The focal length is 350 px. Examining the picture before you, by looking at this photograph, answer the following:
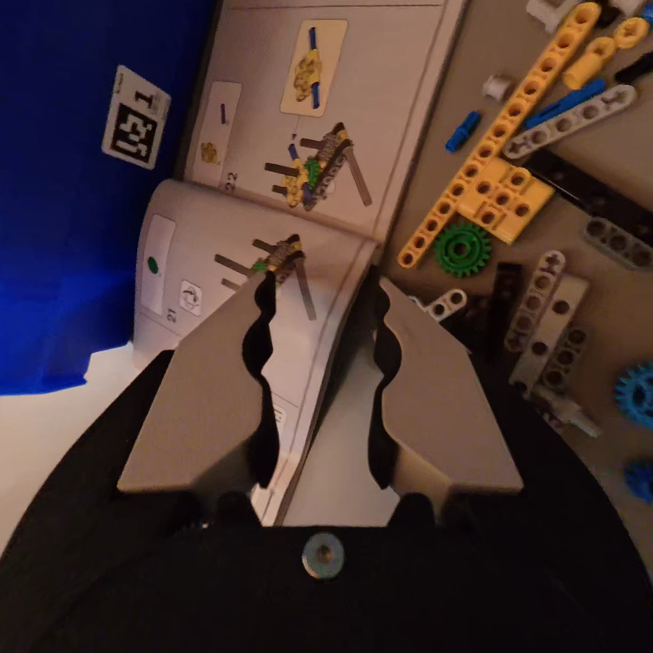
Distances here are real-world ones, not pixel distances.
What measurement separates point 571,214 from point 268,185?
13.2 cm

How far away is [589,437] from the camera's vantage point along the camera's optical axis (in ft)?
0.42

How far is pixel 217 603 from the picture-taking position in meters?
0.05

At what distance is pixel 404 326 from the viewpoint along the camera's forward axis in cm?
10.5

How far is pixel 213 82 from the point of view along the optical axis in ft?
0.61

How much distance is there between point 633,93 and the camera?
0.363 feet

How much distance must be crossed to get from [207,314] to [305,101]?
115 millimetres

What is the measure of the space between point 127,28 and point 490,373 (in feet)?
0.68

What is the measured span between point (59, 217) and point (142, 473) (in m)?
0.16

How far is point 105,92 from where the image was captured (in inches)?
6.23

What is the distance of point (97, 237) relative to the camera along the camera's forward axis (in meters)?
0.18

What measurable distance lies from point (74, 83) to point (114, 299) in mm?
109

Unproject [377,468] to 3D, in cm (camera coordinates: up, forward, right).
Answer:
(-3.3, 8.4, 1.2)

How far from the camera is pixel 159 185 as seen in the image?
0.617 ft

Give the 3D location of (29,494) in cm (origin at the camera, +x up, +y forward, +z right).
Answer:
(-14.3, 30.8, -25.4)

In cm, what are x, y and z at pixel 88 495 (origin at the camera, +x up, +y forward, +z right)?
(-2.9, 6.2, -4.1)

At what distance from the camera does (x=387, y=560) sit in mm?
51
